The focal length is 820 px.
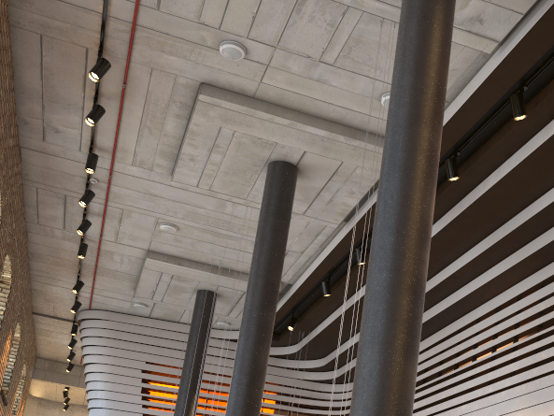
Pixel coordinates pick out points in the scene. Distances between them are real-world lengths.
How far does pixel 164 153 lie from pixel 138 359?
7686 millimetres

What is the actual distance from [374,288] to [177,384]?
12962 millimetres

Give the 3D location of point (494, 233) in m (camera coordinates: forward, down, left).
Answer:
(10.30, 0.30, -2.74)

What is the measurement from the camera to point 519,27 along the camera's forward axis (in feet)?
24.3

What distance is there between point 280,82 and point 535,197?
3171 millimetres

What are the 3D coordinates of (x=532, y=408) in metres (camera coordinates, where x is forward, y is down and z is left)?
(9.44, 2.36, -3.05)

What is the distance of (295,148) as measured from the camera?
9.79m

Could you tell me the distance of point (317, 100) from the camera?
9092mm

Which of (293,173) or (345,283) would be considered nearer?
(293,173)

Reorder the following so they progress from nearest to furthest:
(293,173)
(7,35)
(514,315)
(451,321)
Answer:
(7,35) → (293,173) → (514,315) → (451,321)

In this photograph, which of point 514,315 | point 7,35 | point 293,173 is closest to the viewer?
point 7,35

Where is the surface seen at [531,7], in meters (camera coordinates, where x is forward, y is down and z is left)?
(7.05, -1.65, -2.11)

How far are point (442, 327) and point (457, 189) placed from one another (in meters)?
3.73

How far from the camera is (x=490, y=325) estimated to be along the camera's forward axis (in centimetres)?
1143

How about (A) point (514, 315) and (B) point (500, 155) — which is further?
(A) point (514, 315)

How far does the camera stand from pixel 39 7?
8.49 meters

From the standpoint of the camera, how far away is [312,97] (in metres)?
9.06

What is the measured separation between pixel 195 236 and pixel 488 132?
5585mm

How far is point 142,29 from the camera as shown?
852 cm

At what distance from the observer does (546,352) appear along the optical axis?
9.48 metres

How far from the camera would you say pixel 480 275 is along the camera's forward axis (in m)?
11.2

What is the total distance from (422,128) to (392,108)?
0.91 ft

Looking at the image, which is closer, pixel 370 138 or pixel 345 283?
pixel 370 138
